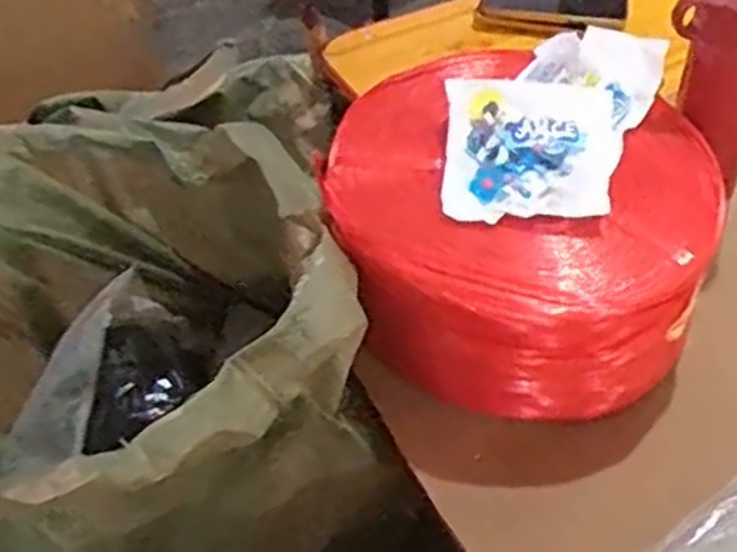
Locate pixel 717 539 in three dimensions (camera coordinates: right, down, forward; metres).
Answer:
(0.219, 0.167, 0.517)

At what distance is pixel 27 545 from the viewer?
0.636m

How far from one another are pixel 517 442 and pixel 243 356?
0.212 metres

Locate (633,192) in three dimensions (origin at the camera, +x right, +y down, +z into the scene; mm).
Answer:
(178, -57, 558)

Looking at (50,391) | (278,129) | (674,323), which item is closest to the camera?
(674,323)

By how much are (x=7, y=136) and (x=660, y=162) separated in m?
0.589

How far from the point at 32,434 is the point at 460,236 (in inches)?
19.93

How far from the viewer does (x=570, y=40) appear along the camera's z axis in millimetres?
632

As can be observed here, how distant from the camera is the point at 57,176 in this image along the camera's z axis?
0.824 m

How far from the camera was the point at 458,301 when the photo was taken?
0.524m

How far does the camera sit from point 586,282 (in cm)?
52.1

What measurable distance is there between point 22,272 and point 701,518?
625 mm

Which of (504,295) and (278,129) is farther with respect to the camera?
(278,129)

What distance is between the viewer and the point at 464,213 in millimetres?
560

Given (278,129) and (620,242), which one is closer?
(620,242)

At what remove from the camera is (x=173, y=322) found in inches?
36.32

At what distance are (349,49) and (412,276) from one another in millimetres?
482

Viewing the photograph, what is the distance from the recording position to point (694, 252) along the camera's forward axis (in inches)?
21.09

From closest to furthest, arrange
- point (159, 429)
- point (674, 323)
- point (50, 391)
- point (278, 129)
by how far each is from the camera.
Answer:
point (159, 429) → point (674, 323) → point (50, 391) → point (278, 129)

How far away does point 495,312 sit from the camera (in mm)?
523

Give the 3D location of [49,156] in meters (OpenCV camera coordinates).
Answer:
(-0.295, -0.112, 0.837)

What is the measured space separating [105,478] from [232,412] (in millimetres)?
78
